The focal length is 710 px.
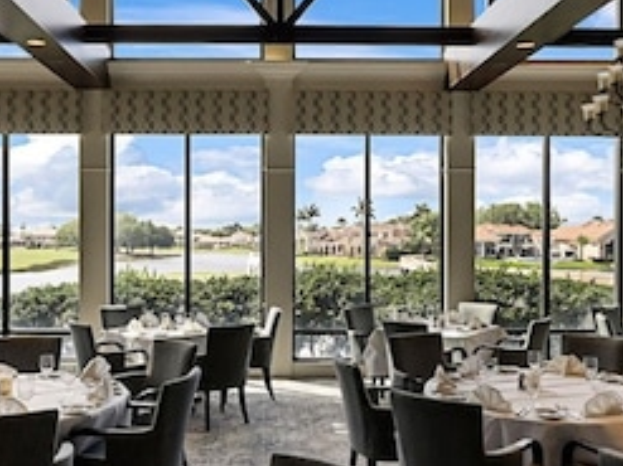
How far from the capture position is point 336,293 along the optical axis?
8.81 m

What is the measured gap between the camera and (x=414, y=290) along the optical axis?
890 cm

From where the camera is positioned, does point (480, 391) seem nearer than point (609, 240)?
Yes

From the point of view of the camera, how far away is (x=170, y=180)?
8.59m

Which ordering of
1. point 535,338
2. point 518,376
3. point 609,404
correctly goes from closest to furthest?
point 609,404
point 518,376
point 535,338

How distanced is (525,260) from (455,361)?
286 centimetres

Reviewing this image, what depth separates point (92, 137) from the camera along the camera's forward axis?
8287 millimetres

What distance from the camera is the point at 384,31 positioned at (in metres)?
6.22

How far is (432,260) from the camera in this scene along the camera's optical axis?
29.2 feet

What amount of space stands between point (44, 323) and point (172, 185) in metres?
2.34

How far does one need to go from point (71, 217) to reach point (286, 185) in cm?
263

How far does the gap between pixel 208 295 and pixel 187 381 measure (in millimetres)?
4899

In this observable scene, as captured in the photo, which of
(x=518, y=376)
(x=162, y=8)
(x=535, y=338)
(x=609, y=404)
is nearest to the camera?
(x=609, y=404)

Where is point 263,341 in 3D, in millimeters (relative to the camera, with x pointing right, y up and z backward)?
(-501, -1093, -7177)

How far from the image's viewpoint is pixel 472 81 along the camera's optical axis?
7853 millimetres

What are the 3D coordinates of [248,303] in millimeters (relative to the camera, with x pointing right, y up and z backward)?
(-799, -870, -8772)

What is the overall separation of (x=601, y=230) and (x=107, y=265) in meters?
6.01

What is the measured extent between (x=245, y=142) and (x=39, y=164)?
2.52m

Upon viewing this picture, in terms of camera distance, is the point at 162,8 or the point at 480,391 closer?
the point at 480,391

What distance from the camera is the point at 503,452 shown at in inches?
137

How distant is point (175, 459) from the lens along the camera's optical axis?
388cm

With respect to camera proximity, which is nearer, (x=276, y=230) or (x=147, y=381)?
(x=147, y=381)

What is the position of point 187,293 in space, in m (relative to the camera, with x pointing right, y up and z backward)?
(-1.54, -0.74, -8.71)
